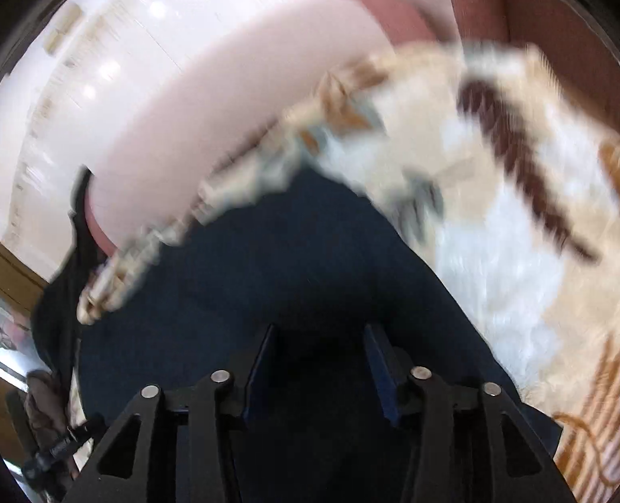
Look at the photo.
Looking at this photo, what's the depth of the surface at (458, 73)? 6.5 inches
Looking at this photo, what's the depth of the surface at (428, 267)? 4.4 inches
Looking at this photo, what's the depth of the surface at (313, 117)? 10.0 inches
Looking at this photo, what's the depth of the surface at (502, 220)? 3.9 inches
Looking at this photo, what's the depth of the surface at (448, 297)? 3.9 inches
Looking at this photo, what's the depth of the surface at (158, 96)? 11.0 inches
